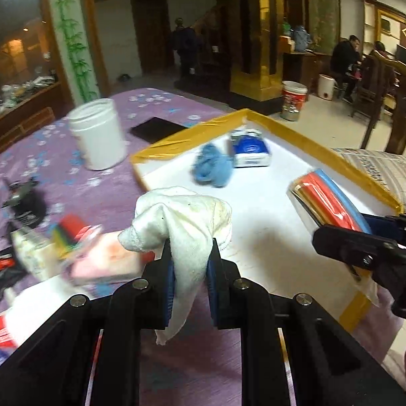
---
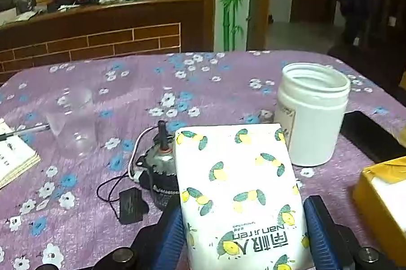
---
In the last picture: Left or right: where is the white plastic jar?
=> right
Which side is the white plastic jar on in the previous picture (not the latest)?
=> left
